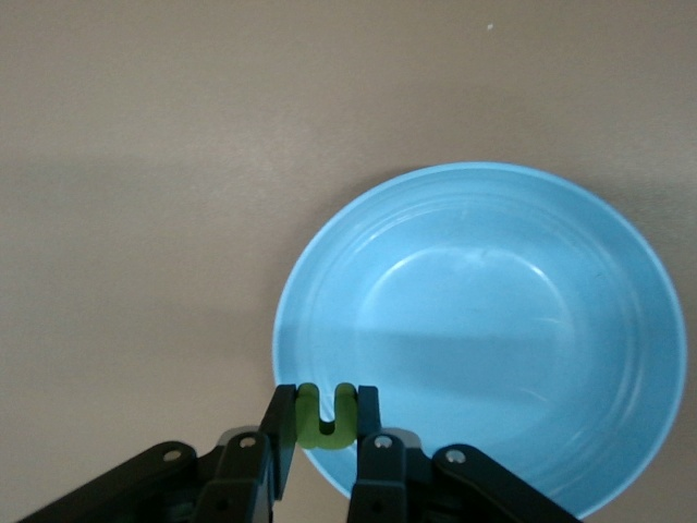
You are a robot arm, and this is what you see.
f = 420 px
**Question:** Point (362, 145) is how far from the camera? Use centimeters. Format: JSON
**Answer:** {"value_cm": 22.0}

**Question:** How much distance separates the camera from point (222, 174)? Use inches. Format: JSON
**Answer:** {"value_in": 9.1}

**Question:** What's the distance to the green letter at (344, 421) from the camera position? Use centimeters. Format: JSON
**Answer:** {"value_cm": 14.2}

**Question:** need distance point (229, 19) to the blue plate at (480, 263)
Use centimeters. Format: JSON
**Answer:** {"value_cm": 18.2}

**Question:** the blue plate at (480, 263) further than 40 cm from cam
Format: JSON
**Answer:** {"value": false}

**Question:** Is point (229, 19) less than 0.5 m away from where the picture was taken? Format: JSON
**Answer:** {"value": true}

